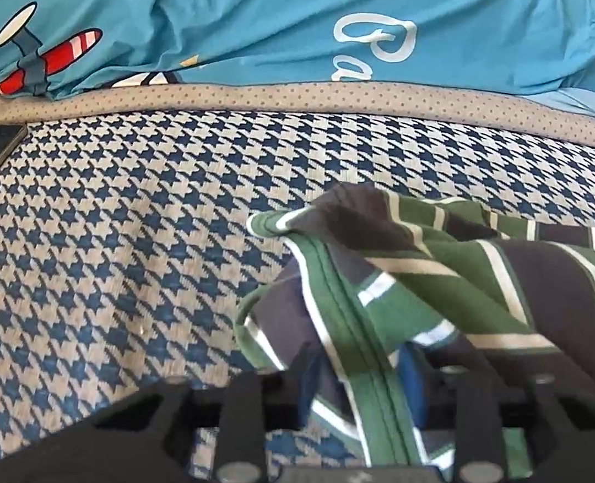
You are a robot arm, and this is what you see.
By how much does the camera's distance to pixel (279, 264) exceed its distance to pixel (518, 275) (centimeters)? A rough figure will do. 9 centimetres
camera to pixel (127, 199) distance pls
Use centimeters. A rough figure will do. 29 centimetres
Depth to pixel (385, 315), please. Use centimeters. A rough figure will do. 16 centimetres
Camera-to-pixel (304, 119) range (centimeters)? A rough figure will do. 36 centimetres
